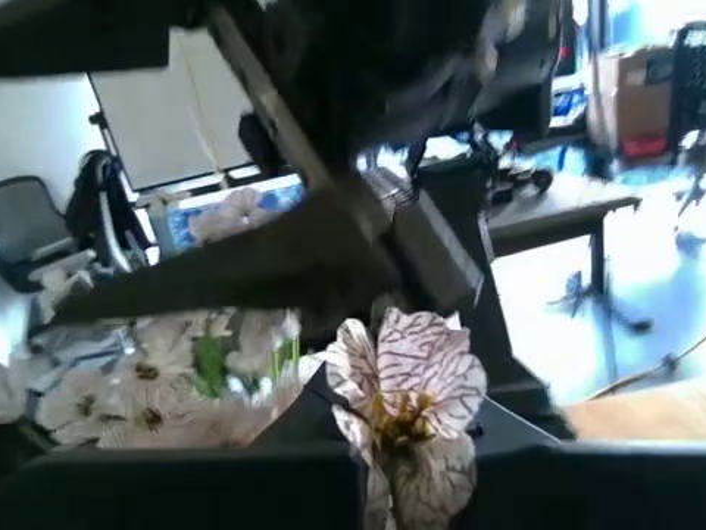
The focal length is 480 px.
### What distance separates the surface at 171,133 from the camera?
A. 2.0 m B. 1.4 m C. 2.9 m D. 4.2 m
C.

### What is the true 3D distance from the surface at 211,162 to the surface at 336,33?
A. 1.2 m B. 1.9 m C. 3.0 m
C.

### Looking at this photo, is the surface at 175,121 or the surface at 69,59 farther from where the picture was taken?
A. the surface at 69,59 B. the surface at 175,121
B.

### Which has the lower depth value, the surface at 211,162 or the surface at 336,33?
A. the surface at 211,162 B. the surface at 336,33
B.

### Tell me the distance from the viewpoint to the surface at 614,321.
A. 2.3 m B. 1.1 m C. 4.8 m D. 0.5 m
A.

